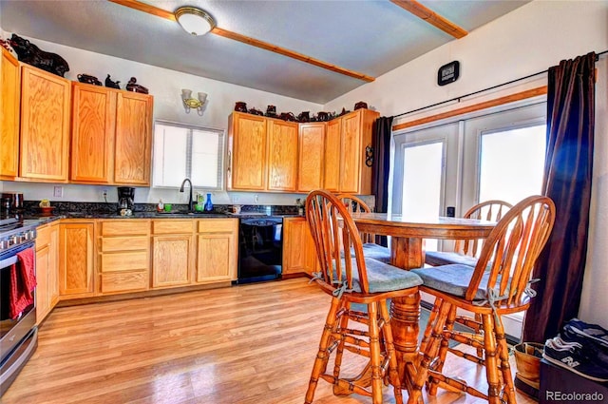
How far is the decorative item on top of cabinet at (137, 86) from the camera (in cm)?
323.8
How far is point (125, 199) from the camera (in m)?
3.273
